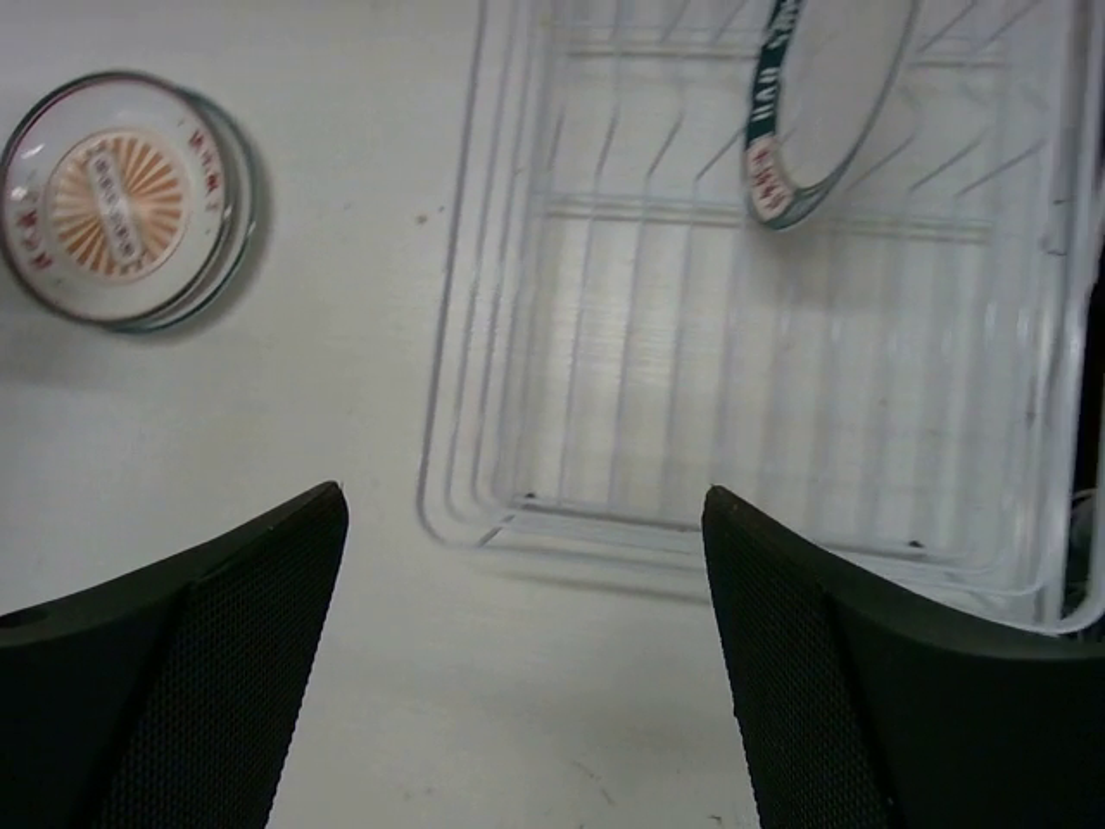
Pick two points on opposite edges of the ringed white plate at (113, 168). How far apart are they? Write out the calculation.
Physical size ≈ 17.6 cm
Edge pixels: (113, 73), (113, 322)
Size in the image = 322 − 73 = 249 px
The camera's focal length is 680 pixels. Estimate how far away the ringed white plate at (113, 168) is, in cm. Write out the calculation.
Distance = focal length × physical size / size in the image = 680 × 17.6 / 249 = 48.1 cm
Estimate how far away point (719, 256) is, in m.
0.426
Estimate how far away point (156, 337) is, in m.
0.488
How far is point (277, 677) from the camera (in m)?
0.112
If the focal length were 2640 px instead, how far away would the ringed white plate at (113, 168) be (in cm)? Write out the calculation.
Distance = focal length × physical size / size in the image = 2640 × 17.6 / 249 = 186.6 cm
